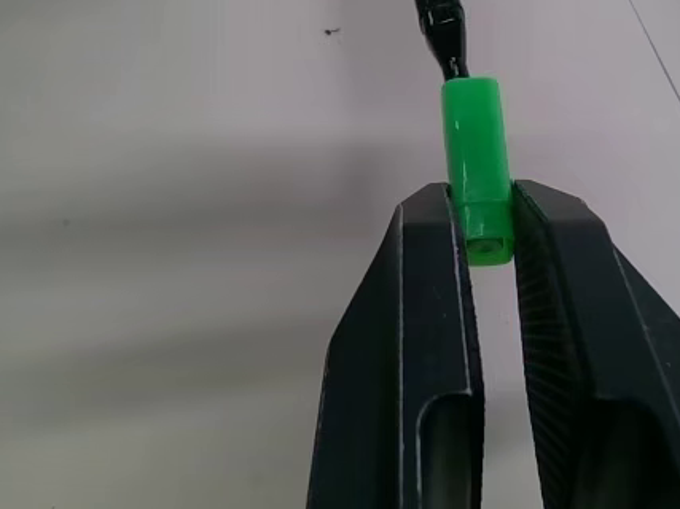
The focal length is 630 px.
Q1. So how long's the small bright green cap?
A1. 32 millimetres

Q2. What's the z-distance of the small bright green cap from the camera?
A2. 103 millimetres

